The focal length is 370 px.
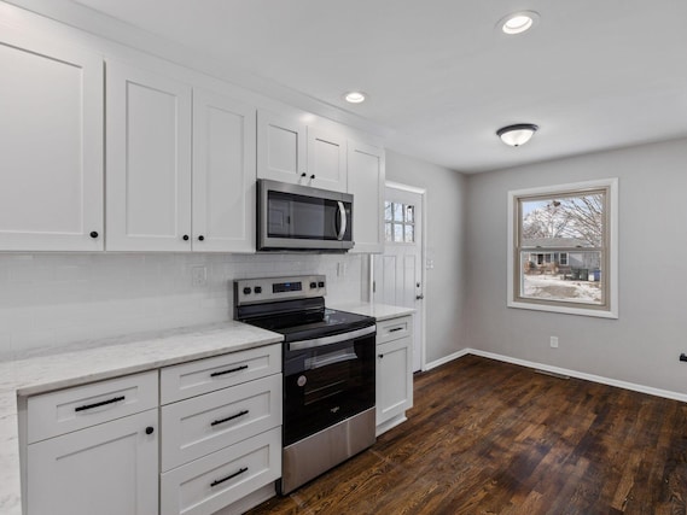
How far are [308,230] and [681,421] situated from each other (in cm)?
334

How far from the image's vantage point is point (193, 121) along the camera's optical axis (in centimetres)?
200

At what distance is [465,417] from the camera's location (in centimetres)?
300

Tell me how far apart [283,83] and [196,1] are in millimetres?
761

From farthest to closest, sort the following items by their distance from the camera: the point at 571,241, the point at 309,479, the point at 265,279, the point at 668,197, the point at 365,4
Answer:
1. the point at 571,241
2. the point at 668,197
3. the point at 265,279
4. the point at 309,479
5. the point at 365,4

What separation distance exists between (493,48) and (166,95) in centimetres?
170

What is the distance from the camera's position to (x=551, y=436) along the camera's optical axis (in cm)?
268

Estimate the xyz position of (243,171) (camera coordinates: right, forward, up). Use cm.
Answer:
(-59, 220, 51)

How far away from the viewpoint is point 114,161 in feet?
5.74

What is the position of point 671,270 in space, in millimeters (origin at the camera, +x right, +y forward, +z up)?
(3044, 3261, -124)

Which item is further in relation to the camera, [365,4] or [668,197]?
[668,197]

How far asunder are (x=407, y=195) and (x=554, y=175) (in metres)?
1.66

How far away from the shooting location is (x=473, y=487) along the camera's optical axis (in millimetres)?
2131

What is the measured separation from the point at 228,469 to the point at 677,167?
4.30 m

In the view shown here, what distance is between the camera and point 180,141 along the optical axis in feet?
6.41

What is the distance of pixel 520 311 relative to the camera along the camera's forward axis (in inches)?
169

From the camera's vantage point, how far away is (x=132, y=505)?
1594 mm

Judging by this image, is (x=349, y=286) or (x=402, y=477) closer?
(x=402, y=477)

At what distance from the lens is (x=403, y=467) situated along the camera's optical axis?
2.34 m

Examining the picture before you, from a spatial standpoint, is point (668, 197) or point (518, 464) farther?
point (668, 197)

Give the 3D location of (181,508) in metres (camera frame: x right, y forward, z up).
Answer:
(-0.75, 1.73, -1.17)

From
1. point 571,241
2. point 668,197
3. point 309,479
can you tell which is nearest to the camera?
point 309,479

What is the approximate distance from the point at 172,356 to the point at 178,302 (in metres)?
0.64
